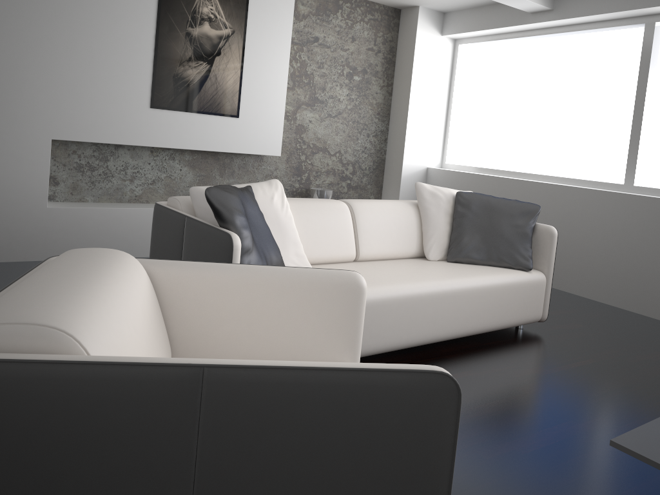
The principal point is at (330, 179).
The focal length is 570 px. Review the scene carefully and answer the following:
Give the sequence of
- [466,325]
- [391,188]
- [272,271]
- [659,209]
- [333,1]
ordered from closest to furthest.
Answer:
[272,271], [466,325], [659,209], [333,1], [391,188]

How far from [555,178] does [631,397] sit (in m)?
2.68

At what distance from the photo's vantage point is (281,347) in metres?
1.68

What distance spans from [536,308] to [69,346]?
304 centimetres

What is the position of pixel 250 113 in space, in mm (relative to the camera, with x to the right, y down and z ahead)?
(-680, -566, 4846)

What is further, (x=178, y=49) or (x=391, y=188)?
(x=391, y=188)

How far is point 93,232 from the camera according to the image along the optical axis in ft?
13.9

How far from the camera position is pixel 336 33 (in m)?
5.58

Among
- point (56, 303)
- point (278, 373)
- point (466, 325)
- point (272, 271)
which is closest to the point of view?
point (278, 373)

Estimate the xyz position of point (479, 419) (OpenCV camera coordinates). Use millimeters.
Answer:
(600, 960, 2272)

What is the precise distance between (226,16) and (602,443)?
388 cm

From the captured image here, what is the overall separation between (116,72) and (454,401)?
3845 mm

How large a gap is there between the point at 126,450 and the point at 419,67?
5.34m

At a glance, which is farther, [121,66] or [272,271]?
[121,66]

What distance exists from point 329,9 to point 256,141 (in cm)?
158

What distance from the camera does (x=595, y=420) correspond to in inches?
93.0

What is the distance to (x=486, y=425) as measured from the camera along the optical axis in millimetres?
2223

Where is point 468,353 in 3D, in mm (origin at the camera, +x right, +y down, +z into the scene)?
(733, 923, 3009)

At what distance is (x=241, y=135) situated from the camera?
4818 mm

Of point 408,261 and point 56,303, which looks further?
point 408,261

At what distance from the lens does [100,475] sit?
0.92 metres

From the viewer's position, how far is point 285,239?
9.44 feet

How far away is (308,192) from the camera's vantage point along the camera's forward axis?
18.4 feet
